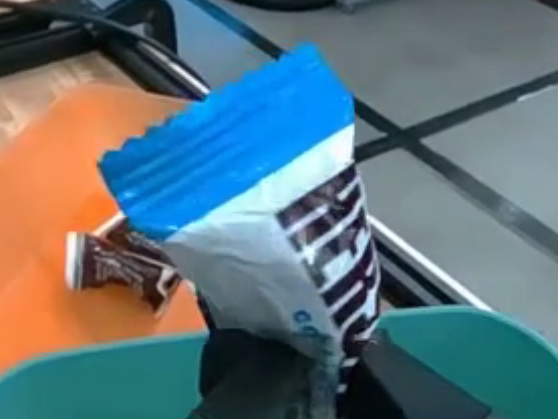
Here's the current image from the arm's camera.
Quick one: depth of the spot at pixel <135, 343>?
22.0 cm.
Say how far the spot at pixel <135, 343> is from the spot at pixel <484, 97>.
224.0 cm.
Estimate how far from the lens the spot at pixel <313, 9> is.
282.8 cm.
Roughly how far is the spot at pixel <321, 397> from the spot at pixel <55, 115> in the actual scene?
30.6 cm.
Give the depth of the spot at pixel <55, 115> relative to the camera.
36.2 cm.
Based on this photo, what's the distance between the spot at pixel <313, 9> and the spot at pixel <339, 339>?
287.2 cm.
